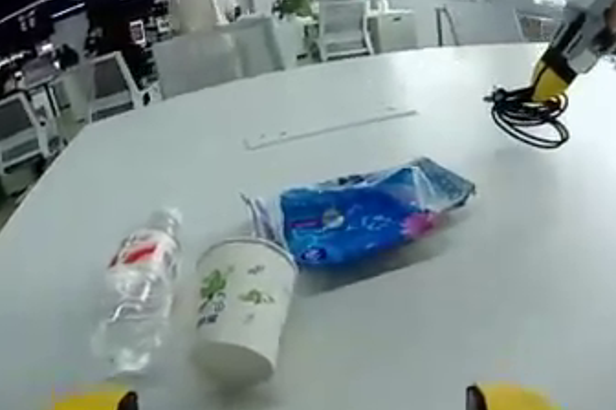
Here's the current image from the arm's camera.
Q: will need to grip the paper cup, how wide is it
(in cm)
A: 4.9 cm
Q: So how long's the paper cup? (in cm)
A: 8.5 cm
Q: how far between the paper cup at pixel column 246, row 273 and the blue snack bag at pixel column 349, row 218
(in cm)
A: 10.8 cm
